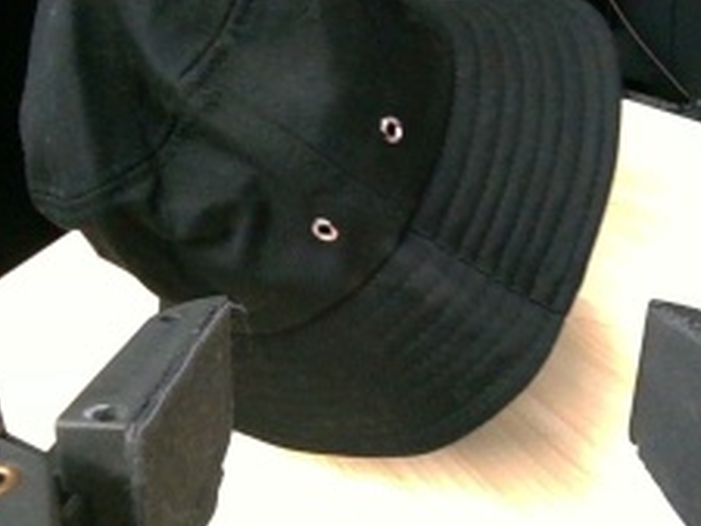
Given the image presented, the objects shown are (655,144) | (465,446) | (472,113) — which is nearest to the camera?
(472,113)

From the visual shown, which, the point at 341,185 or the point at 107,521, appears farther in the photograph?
the point at 341,185

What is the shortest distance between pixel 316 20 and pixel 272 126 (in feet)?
0.117

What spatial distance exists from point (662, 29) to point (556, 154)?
4.323 feet

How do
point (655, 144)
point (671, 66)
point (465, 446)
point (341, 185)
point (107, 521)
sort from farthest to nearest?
point (671, 66) > point (655, 144) > point (465, 446) > point (341, 185) > point (107, 521)

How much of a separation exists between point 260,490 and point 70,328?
0.225m

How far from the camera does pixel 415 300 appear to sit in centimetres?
23.1

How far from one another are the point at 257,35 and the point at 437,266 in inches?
3.71

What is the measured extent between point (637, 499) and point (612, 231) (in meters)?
0.173

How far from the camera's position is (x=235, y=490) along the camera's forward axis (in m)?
0.360

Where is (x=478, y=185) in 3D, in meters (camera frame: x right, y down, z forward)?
(0.046, -0.028, 0.243)

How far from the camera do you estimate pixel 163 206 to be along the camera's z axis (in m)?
0.239

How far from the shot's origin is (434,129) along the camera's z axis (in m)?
0.241

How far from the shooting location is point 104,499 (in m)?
0.067

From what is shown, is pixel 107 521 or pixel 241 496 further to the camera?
pixel 241 496

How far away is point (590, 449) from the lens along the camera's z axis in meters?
0.316

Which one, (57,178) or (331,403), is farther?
(331,403)

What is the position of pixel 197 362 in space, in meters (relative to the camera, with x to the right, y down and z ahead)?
(-0.018, 0.012, 0.082)

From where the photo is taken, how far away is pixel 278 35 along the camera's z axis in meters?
0.215

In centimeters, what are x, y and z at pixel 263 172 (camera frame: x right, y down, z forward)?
(-2.8, -2.9, 22.5)

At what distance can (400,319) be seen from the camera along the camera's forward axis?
235 mm

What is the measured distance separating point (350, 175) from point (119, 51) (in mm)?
85

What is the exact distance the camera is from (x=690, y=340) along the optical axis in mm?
85
